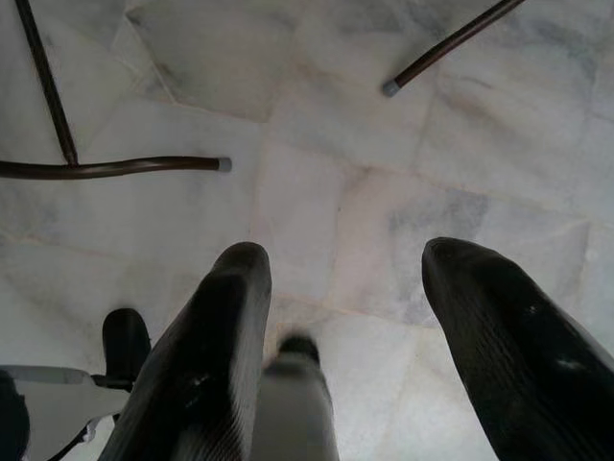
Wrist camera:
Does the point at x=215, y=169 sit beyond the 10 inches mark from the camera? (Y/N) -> Y.
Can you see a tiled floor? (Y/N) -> Y.
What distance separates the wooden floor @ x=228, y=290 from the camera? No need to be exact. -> No wooden floor visible.
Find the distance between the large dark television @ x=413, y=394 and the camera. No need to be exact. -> Not found.
